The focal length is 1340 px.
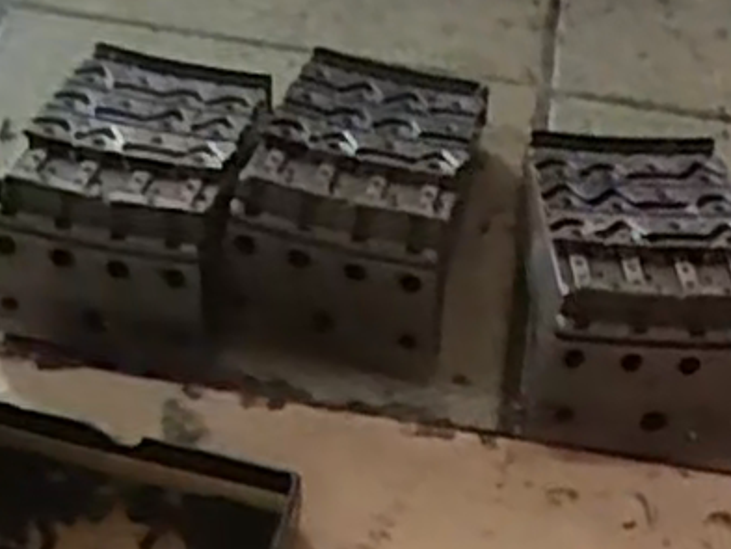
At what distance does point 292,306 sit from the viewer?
50.9 cm

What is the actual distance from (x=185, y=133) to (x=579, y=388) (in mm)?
183

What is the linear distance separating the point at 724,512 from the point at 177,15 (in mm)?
332

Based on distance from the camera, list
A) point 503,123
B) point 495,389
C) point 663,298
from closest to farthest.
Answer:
1. point 663,298
2. point 495,389
3. point 503,123

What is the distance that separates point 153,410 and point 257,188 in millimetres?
95

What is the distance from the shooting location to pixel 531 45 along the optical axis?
0.628 meters

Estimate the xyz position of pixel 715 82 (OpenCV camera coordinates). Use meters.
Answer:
(0.162, -0.089, 0.617)

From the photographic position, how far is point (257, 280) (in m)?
0.507

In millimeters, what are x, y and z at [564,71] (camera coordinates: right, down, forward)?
(92, -94, 617)

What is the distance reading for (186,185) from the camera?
1.652ft

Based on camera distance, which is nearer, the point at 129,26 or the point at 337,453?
the point at 337,453

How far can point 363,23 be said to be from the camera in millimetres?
625

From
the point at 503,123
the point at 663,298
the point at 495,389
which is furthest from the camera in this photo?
the point at 503,123

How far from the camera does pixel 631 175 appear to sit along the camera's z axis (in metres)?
0.543

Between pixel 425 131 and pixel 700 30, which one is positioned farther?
pixel 700 30

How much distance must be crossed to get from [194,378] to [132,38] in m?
0.177

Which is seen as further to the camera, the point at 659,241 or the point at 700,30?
the point at 700,30

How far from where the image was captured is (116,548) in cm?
47.9

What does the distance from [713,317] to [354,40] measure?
227 millimetres

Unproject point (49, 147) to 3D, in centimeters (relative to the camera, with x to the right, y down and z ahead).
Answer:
(-12.0, -4.8, 50.9)

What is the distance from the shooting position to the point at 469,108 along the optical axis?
555 mm

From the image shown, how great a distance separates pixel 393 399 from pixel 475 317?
0.061 m

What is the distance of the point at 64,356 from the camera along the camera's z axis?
0.522 metres
